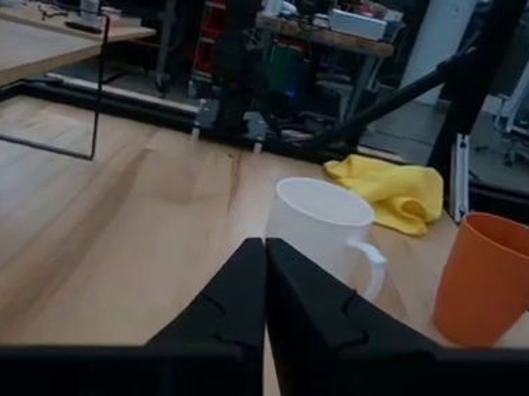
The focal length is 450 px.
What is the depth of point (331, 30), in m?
2.551
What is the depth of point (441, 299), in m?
0.406
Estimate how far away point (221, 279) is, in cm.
8.2
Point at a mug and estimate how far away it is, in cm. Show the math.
Pixel: (326, 228)
Opposite edges: (275, 194), (386, 262)
Apparent span = √((386 - 275)² + (262 - 194)²) = 130 px
Physical span ≈ 10.2 cm
Depth = focal length · physical span / apparent span = 450 · 10.2 / 130 = 35.3 cm
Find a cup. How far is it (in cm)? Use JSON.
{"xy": [488, 279], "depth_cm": 36.1}
